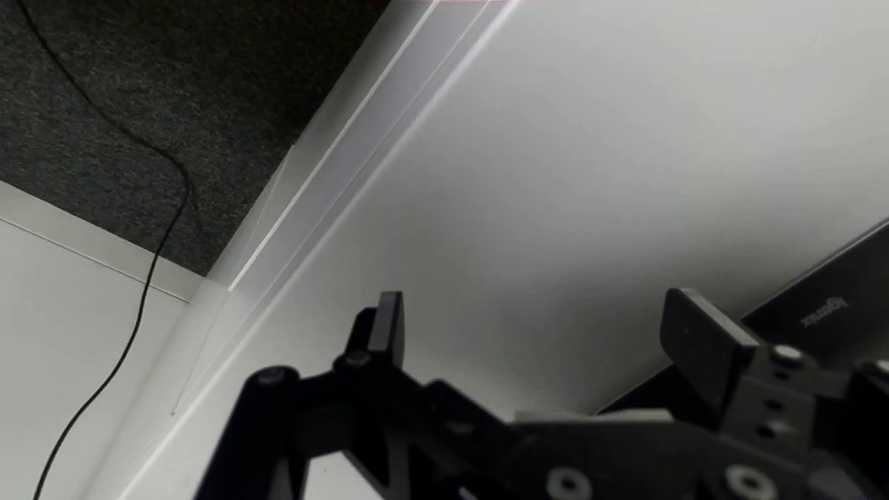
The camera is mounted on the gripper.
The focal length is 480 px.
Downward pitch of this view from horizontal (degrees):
55°
